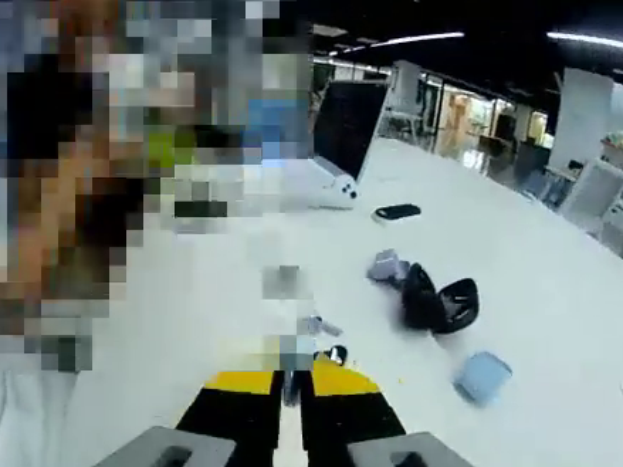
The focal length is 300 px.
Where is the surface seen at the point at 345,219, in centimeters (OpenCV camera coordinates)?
(6.4, -2.6, 56.1)

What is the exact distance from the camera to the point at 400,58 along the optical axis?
5030 mm

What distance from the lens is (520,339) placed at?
0.290m

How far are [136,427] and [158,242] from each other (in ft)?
0.994

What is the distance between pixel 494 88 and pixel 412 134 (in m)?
2.078

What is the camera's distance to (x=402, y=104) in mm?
5317

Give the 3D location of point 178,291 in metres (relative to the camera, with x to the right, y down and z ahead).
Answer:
(-0.156, 0.070, 0.324)

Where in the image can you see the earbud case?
(449,303)

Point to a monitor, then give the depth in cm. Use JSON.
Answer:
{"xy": [351, 125], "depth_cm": 68.0}

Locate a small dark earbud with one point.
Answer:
[337,355]

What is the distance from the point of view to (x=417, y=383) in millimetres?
243

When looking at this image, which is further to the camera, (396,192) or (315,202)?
(396,192)

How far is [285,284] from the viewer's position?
1.202ft

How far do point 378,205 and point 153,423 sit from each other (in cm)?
58.1

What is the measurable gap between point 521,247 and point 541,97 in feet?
19.003

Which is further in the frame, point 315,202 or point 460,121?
point 460,121

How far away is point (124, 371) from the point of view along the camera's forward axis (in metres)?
0.210

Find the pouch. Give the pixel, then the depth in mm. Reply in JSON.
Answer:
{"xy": [481, 375], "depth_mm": 220}

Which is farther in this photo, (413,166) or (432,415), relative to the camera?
(413,166)

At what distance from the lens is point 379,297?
360mm

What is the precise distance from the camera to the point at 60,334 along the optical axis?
21.9 centimetres
